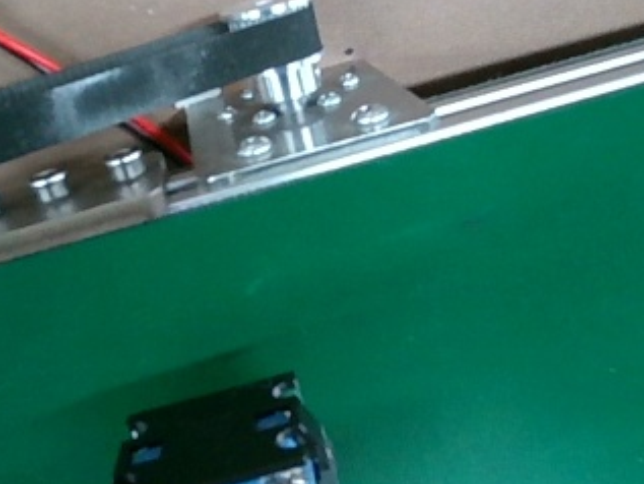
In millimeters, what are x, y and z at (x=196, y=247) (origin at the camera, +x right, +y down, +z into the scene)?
(-24, 1, 152)

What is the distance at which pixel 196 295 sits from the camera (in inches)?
6.16

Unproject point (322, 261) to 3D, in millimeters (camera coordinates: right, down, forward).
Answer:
(0, 4, 159)

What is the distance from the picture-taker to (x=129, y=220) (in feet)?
0.484

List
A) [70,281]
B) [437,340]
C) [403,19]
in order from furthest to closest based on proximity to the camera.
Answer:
[403,19] > [437,340] > [70,281]

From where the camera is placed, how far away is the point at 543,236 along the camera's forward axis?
167 mm

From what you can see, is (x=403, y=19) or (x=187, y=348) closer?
(x=187, y=348)

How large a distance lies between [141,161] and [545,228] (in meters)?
0.084

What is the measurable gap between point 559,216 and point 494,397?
45mm

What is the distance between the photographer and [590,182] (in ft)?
0.540

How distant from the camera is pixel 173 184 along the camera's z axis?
0.153 m

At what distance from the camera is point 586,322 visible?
17.8 cm

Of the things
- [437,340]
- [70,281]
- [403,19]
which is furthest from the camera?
[403,19]

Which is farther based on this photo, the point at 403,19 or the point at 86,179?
the point at 403,19

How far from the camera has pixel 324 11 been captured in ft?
0.683

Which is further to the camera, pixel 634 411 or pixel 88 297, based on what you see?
pixel 634 411

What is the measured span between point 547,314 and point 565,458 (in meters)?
0.042

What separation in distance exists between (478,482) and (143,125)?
0.401 feet

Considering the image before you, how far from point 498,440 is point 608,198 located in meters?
0.062

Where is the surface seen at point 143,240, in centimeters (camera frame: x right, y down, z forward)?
(-3.4, 0.0, 15.0)

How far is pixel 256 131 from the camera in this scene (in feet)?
0.554

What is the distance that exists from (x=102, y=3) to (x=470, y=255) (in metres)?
0.110

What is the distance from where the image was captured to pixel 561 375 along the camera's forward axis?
7.18 inches
